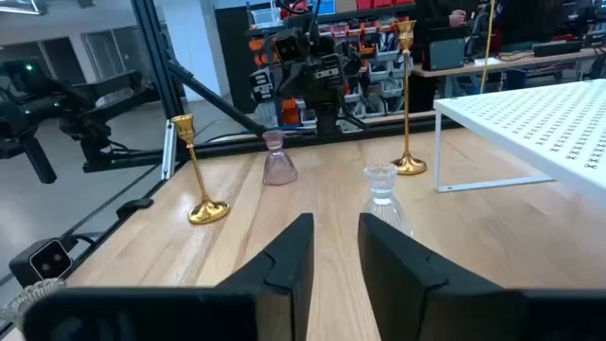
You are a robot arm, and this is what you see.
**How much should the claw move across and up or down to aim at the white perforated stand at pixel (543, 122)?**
right 0.212 m / up 0.000 m

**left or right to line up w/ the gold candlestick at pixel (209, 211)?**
left

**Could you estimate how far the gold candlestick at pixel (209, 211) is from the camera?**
0.480 m

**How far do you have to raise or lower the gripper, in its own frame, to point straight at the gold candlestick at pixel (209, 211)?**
down 0.170 m

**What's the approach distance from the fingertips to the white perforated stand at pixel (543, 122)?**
0.185 m

